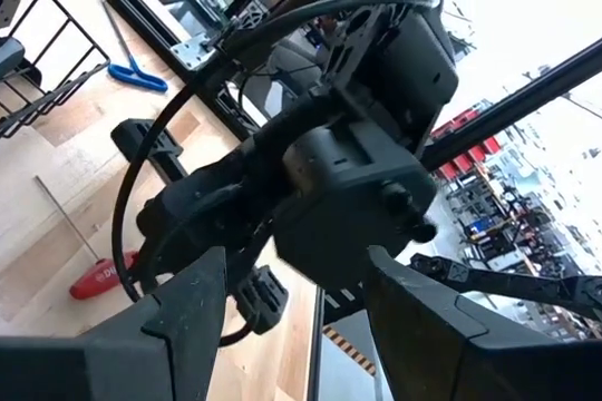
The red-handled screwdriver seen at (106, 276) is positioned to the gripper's left.
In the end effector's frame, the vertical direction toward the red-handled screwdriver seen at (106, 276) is down.
